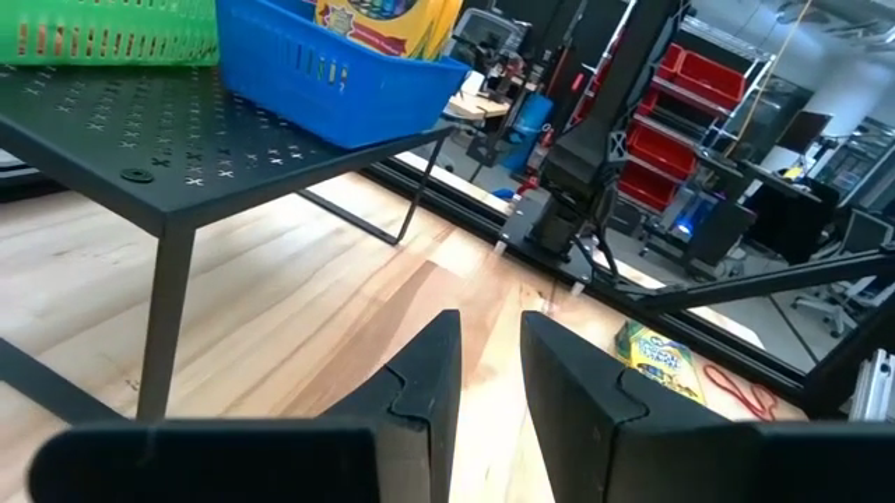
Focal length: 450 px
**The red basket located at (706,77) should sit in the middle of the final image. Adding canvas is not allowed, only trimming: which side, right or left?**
left

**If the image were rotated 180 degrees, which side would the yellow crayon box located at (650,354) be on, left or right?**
left

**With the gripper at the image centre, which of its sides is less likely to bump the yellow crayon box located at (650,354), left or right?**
left

